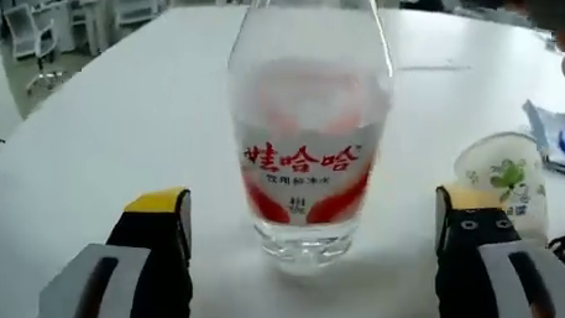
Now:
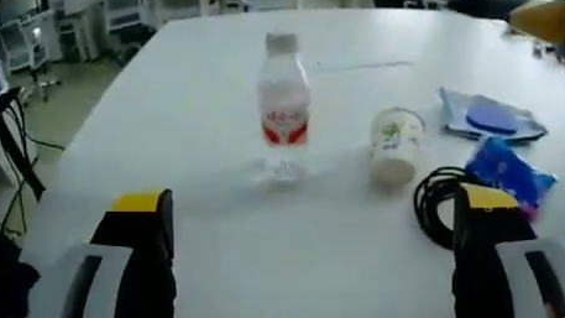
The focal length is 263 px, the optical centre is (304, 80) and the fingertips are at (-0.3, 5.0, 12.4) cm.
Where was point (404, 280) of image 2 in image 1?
out of view
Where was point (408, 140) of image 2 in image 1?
[537, 190]
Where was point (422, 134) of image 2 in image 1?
[544, 177]
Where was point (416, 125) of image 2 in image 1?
[537, 162]
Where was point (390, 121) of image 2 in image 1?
[502, 156]
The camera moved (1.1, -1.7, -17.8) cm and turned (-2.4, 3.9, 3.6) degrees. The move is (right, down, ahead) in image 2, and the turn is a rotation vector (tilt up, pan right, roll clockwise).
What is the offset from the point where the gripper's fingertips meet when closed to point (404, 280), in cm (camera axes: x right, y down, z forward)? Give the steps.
Match in image 1: out of view, so can't triangulate
Depth ≈ 18.0 cm
Right of the camera ≈ 9.4 cm
Down from the camera ≈ 18.8 cm
From the fingertips = (right, down, depth) - fingertips = (9.4, 18.8, 18.0) - (-0.3, 5.0, 12.4) = (9.7, 13.8, 5.6) cm
Would the fingertips close on that exact spot? no
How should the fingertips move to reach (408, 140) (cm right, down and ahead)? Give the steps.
Match in image 1: (537, 190)
Lens distortion: too large to triangulate
Depth ≈ 28.1 cm
Right of the camera ≈ 12.0 cm
Down from the camera ≈ 7.0 cm
From the fingertips = (right, down, depth) - fingertips = (12.0, 7.0, 28.1) - (-0.3, 5.0, 12.4) = (12.3, 2.0, 15.7) cm
Would the fingertips close on that exact spot? no
